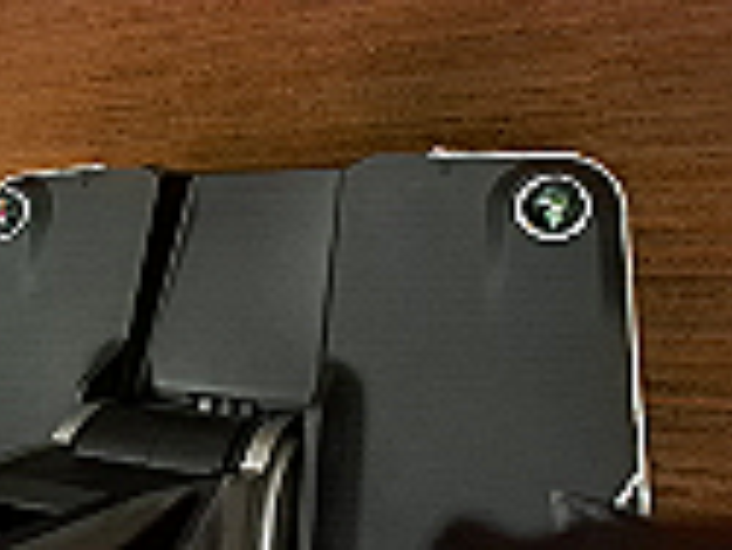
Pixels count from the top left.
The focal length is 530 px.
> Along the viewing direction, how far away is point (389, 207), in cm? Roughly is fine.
Roughly 46cm.
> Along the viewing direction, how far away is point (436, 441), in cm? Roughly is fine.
Roughly 40cm.
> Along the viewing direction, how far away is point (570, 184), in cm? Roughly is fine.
Roughly 43cm.
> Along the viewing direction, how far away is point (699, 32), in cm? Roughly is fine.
Roughly 69cm.
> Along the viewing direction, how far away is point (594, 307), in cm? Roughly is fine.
Roughly 42cm.
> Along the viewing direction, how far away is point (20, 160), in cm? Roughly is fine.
Roughly 86cm.
